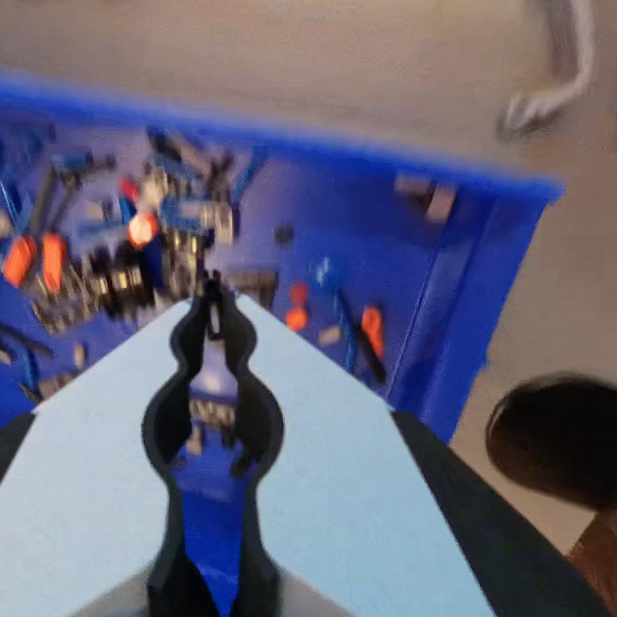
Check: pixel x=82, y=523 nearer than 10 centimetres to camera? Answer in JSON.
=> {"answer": true}
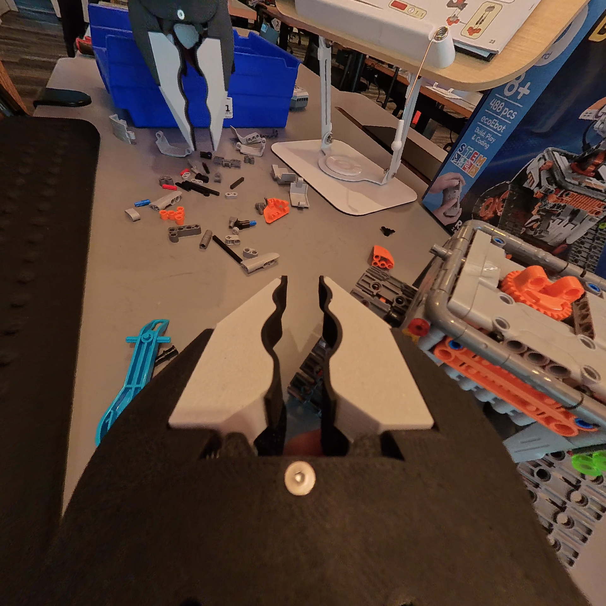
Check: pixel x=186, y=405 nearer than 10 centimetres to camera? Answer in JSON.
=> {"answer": true}
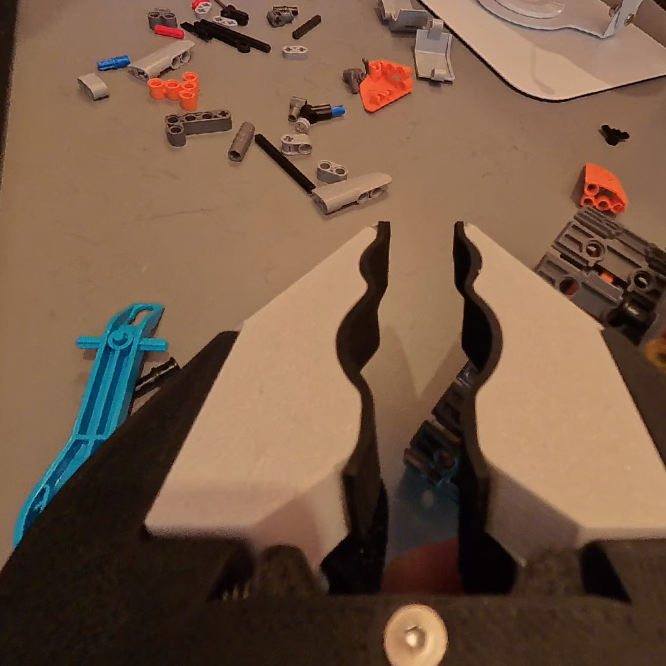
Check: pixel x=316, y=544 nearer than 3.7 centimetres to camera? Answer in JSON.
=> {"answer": false}
